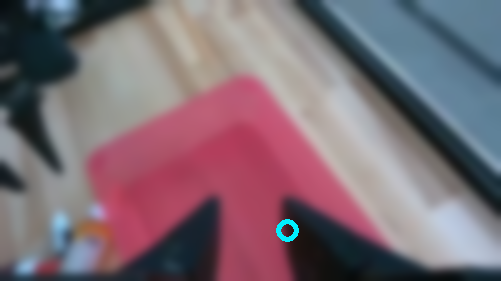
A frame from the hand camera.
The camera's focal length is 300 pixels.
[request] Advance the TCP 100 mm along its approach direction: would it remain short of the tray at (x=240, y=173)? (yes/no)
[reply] Yes.
